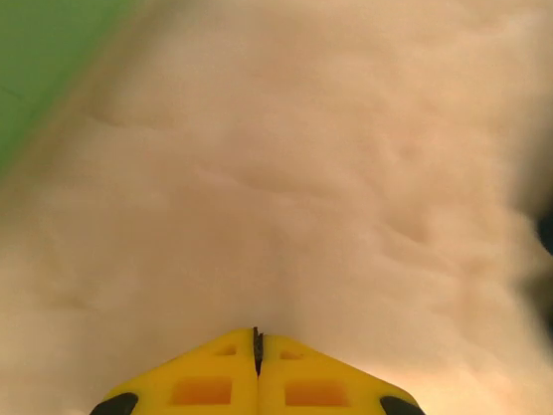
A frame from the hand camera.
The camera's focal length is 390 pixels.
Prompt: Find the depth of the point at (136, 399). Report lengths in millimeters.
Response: approximately 61 millimeters

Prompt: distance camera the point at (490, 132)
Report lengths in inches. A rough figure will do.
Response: approximately 4 inches

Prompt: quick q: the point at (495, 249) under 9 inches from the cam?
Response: yes

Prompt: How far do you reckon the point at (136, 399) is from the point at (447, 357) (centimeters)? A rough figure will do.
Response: approximately 8 centimeters

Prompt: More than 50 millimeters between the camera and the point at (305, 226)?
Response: yes

